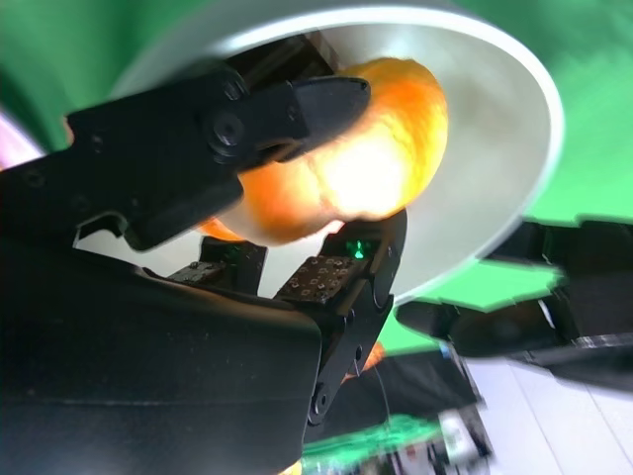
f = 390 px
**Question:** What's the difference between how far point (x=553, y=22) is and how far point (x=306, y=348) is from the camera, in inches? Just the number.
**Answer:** 5.5

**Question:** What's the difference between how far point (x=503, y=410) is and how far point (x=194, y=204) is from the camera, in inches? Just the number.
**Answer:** 79.2

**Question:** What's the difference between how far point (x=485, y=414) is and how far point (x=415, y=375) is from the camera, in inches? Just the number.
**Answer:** 47.5

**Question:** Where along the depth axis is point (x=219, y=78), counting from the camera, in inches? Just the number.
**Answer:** 3.1

